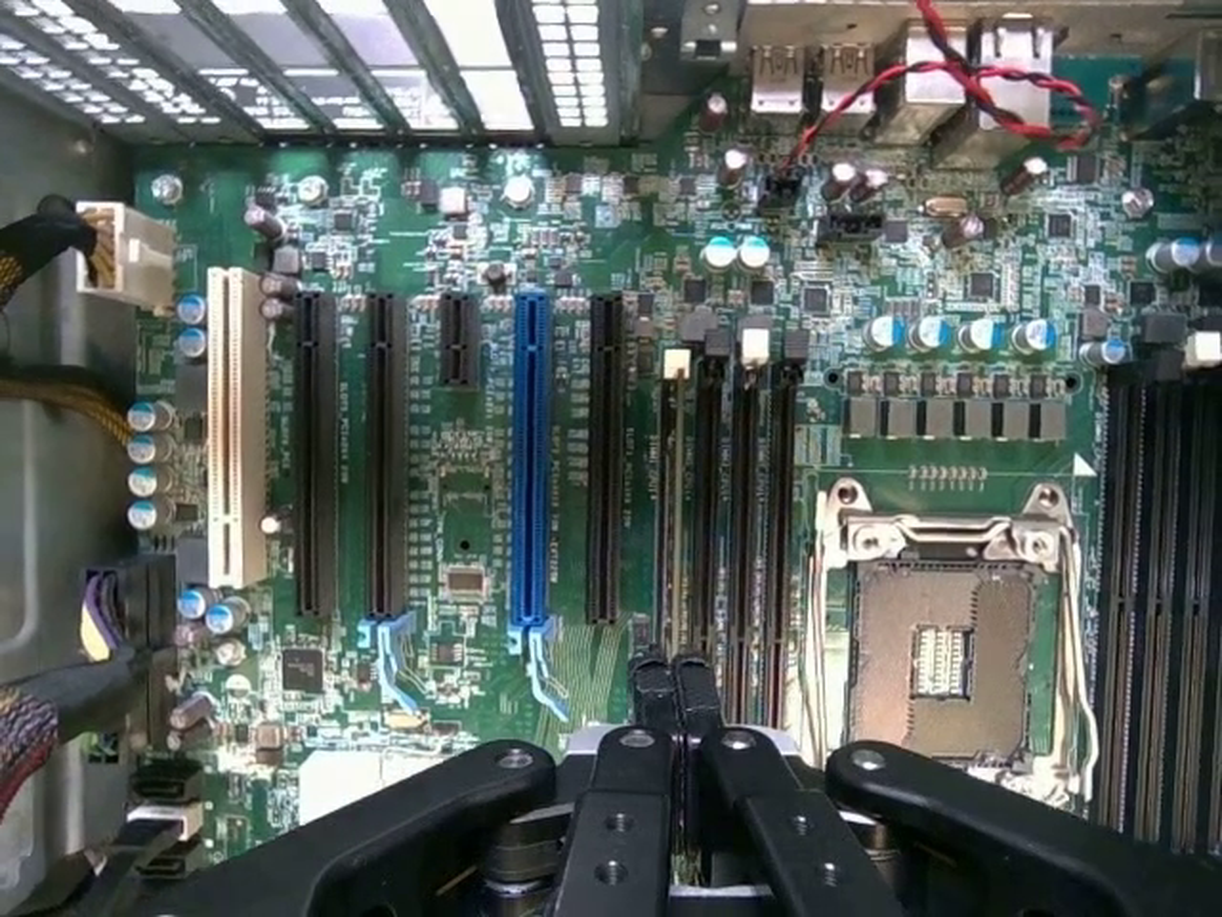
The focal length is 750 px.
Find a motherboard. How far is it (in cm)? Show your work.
Position in the image: (506, 419)
Opposite edges: (133, 488), (1105, 432)
Span in the image = sqrt((1105 - 133)^2 + (488 - 432)^2) = 974 px
True span: about 27.1 cm
Distance from the camera = focal length * true span / span in the image = 750 * 27.1 / 974 = 20.9 cm
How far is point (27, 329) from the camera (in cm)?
19.0
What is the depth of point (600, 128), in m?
0.198
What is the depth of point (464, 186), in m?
0.210
